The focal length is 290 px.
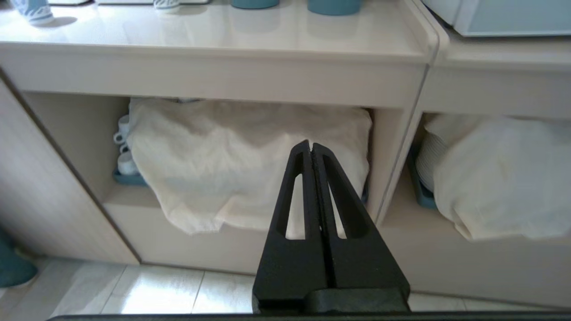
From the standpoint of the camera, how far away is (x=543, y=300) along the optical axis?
38.98 inches

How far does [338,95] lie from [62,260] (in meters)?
1.306

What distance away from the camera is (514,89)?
1.614ft

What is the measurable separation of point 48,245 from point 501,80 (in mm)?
1492

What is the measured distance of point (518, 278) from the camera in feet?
2.988

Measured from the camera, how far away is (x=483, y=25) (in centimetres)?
48.4

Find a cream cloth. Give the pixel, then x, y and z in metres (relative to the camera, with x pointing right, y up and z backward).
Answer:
(231, 160), at (-0.159, 0.007, -0.821)

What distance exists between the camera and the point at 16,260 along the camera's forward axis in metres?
1.113

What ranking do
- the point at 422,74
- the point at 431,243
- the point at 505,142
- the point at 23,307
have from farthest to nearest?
the point at 23,307 → the point at 431,243 → the point at 505,142 → the point at 422,74

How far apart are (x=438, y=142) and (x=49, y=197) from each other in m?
1.145

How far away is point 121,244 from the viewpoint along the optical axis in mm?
1014

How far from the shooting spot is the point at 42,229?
101.9cm

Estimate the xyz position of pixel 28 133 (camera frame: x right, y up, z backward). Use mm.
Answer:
(-622, 72, -687)

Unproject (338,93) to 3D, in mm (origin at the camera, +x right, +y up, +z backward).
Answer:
(94, 129, -538)

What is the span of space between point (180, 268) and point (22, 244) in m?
0.625

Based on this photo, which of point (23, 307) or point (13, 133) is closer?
point (13, 133)

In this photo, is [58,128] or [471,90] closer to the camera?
[471,90]

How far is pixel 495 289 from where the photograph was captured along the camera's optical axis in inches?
38.39
